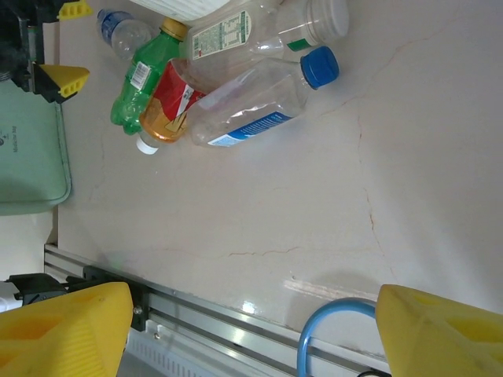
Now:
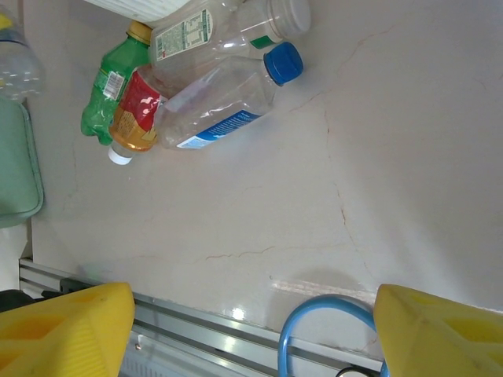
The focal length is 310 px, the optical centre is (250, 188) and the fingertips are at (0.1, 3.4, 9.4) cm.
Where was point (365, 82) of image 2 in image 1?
[401, 90]
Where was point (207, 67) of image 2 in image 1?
[243, 67]
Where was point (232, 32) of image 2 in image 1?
[269, 34]
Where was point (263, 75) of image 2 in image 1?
[299, 77]
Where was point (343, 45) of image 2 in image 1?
[380, 51]
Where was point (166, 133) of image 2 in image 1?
[197, 130]
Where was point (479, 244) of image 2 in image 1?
out of view
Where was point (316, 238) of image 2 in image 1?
[342, 241]
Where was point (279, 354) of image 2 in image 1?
[298, 354]
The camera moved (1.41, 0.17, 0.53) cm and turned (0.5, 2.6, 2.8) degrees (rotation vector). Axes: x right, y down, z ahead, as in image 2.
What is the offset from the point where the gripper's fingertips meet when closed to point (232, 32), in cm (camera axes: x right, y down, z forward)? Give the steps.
In image 1: (269, 34)
Lens distortion: small, but the shift is too small to rely on once the turn is undone
Depth ≈ 26.7 cm
Right of the camera ≈ -1.5 cm
Down from the camera ≈ -13.6 cm
Offset = (right, down, depth) − fingertips = (-1.5, -13.6, 26.7) − (0.1, 3.4, 9.4) = (-1.6, -17.0, 17.3) cm
If I closed now, would that point be between the fingertips? no
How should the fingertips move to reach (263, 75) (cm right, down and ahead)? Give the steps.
In image 1: (299, 77)
Lens distortion: small
With the camera's turn undone = (299, 77) rotated by (-0.5, -2.6, -2.8) degrees = (279, 79)
Shift in x = 279 − 263 = 16 px
Pixels from centre = 279 − 250 = 29 px
Depth = (focal length × move right − pixels from centre × move ahead) / shift = (310 × 1.41 − 29 × 0.53) / 16 = (437.1 − 15.37) / 16 = 421.73 / 16 = 26.4 cm
Right of the camera = (x − centre x) × depth / focal length = (263 − 250) × 26.4 / 310 = 1.1 cm
Down from the camera = (y − centre y) × depth / focal length = (75 − 188) × 26.4 / 310 = -9.6 cm
Offset = (right, down, depth) − fingertips = (1.1, -9.6, 26.4) − (0.1, 3.4, 9.4) = (1.0, -13.0, 17.0) cm
If I closed now, would that point be between the fingertips? no
